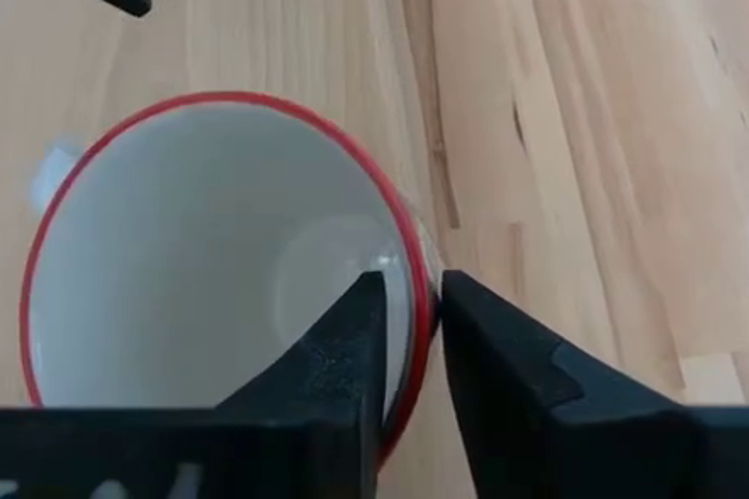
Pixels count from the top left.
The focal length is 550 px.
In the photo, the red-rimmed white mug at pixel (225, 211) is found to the left of the gripper.
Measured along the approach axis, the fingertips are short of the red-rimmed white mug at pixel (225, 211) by 2.8 cm.
